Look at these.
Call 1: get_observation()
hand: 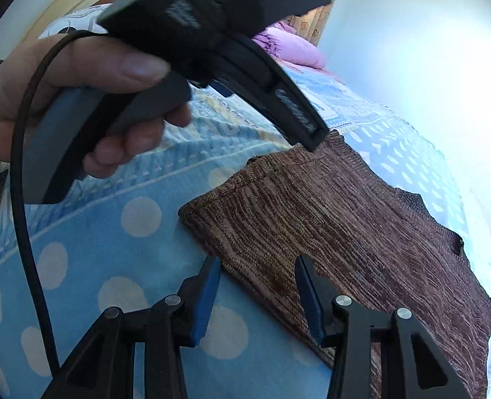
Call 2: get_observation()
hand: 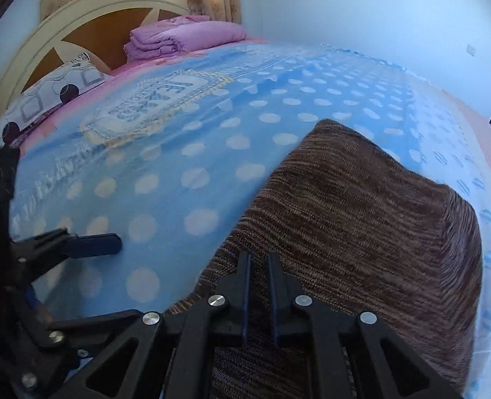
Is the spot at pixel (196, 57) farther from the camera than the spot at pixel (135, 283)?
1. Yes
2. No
1. Yes

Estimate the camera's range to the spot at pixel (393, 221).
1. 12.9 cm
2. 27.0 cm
1. 12.9 cm

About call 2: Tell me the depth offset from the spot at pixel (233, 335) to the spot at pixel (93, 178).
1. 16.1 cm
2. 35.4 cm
1. 16.1 cm

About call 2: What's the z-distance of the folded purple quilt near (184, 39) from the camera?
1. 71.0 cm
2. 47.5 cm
1. 71.0 cm

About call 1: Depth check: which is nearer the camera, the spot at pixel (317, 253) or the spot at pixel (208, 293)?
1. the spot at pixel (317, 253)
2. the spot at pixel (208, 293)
2. the spot at pixel (208, 293)

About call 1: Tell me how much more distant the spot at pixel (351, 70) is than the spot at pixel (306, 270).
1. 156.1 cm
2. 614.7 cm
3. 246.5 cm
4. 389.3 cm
1. 156.1 cm

